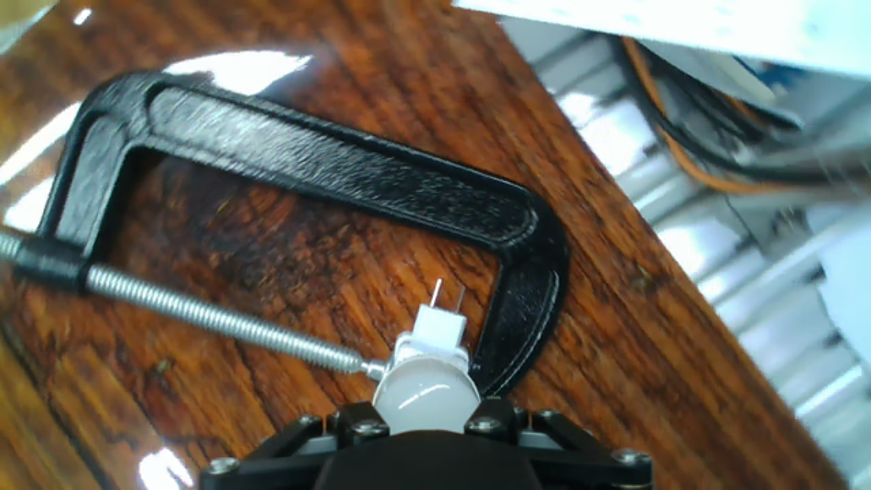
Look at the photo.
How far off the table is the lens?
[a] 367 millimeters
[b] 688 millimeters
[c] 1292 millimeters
[a]

